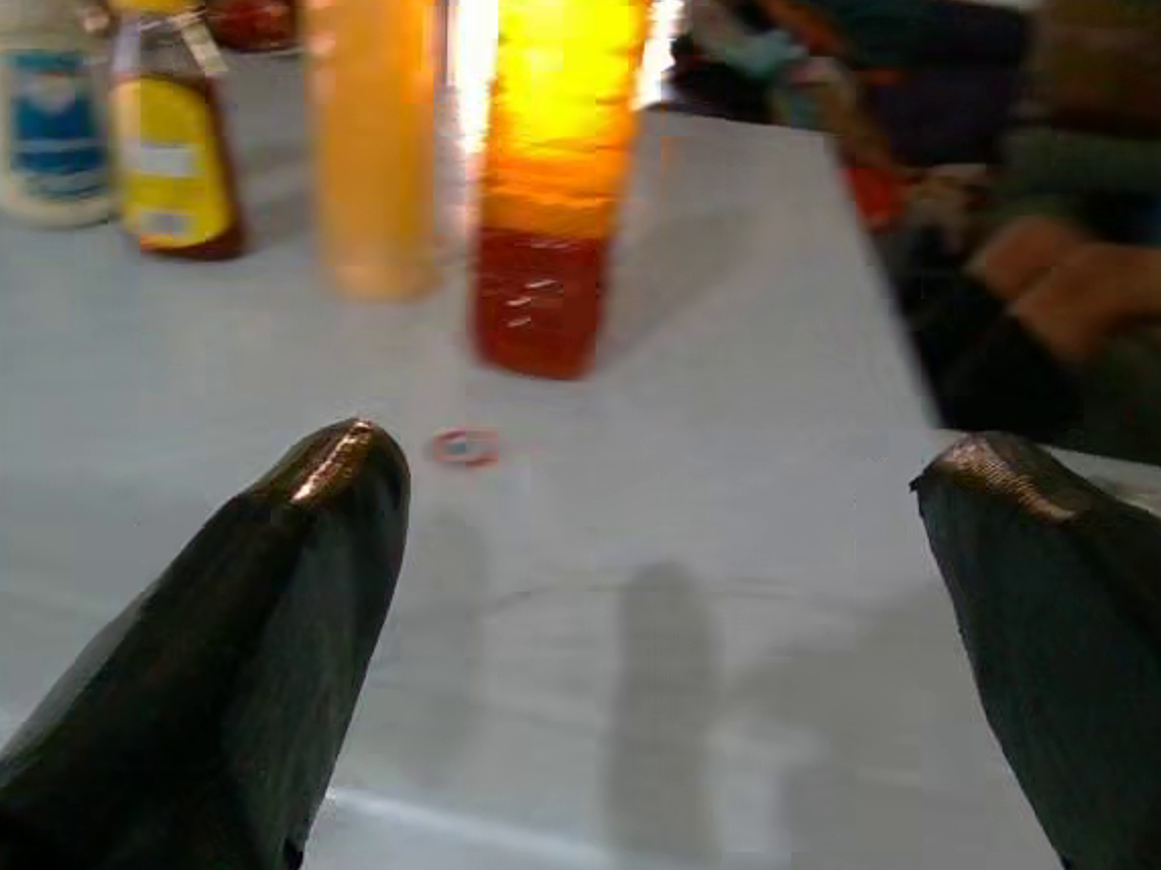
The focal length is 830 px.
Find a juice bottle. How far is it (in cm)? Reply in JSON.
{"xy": [558, 145], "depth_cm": 28.4}
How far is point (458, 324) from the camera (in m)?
0.360
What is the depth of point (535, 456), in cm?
28.1
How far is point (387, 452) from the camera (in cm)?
9.3
